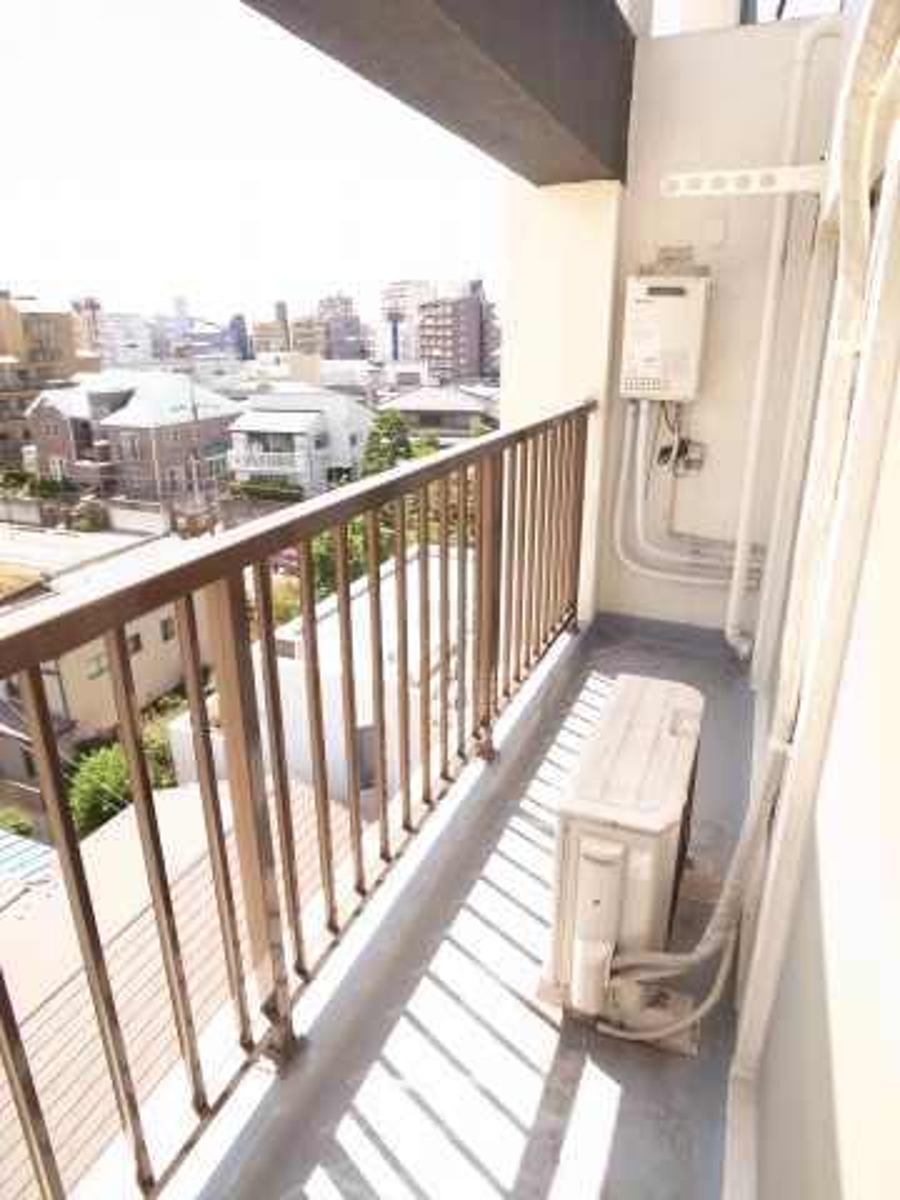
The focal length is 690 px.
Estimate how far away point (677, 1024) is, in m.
1.357
